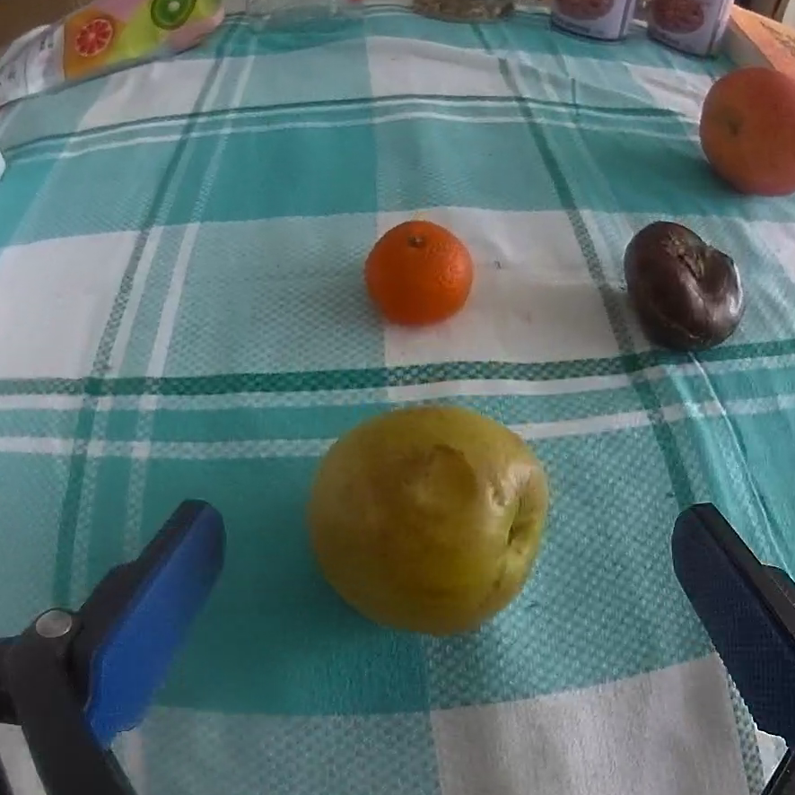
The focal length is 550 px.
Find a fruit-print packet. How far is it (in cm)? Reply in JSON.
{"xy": [130, 25], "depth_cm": 28.3}
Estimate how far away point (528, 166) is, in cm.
24.0
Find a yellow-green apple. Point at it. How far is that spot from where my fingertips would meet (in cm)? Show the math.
Where the fingertips would meet: at (444, 493), depth: about 13.1 cm
Yellow-green apple: at (428, 516), depth: about 9.6 cm
Forward = object depth - fingertip depth = 9.6 - 13.1 = -3.5 cm
Right of the fingertips: about -0.3 cm
Down from the fingertips: about -0.5 cm
Straight-line distance = sqrt(forward^2 + right^2 + down^2) = sqrt((-3.5)^2 + (-0.3)^2 + (-0.5)^2) = 3.5 cm
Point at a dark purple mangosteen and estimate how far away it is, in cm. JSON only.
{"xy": [684, 285], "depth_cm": 16.7}
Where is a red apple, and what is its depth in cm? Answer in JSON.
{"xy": [764, 130], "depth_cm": 21.2}
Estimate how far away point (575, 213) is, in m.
0.222
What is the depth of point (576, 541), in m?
0.139
